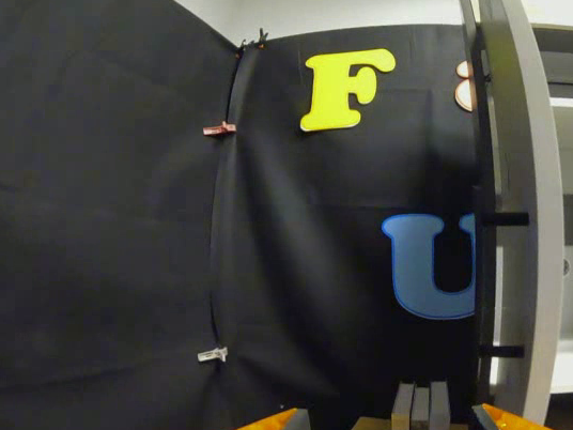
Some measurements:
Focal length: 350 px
the spot at pixel column 409, row 286 z-depth - 32.7 in
depth reading for the spot at pixel column 296, row 399 - 35.7 in
closest between the spot at pixel column 279, row 156 and the spot at pixel column 154, row 319 - the spot at pixel column 154, row 319
the spot at pixel column 111, row 364 z distance from camera - 23.9 in
the spot at pixel column 296, row 399 → the spot at pixel column 111, row 364 length - 22.8 in
the spot at pixel column 405, row 40 observed depth - 36.6 in
the spot at pixel column 302, row 259 distance from lens - 37.1 in
